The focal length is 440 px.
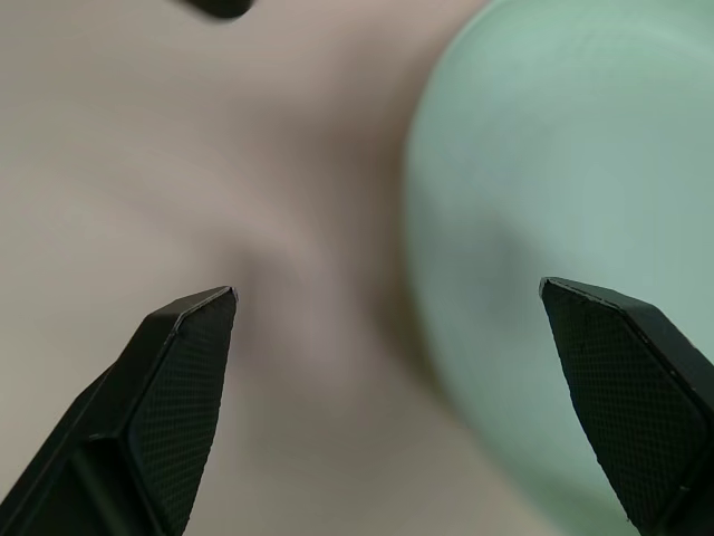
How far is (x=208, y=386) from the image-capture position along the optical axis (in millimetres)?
82

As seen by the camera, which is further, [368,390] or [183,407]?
[368,390]

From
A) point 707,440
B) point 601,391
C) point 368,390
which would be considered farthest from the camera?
point 368,390

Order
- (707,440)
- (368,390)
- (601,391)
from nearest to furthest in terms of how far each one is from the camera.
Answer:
1. (707,440)
2. (601,391)
3. (368,390)

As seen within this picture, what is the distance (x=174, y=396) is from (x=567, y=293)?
7.8cm

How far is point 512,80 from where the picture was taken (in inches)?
5.83

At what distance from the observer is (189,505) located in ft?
0.238

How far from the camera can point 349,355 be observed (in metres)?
0.129

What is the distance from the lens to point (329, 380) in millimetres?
124

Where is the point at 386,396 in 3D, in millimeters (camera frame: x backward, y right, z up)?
(-124, 10, -37)

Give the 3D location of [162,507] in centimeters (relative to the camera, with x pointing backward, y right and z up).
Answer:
(-6.4, -2.8, -3.5)

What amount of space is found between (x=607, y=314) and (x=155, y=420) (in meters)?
0.077

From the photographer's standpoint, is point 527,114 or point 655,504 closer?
point 655,504

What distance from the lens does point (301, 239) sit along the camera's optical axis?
0.451 ft

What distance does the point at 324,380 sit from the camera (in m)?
0.124

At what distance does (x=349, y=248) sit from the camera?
0.138m

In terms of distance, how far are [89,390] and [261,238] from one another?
77 millimetres

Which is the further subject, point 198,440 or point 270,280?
point 270,280

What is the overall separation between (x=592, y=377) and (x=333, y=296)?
74 mm

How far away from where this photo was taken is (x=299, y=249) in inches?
5.37

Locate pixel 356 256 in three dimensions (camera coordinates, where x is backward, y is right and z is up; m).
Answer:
(-0.138, 0.002, 0.003)
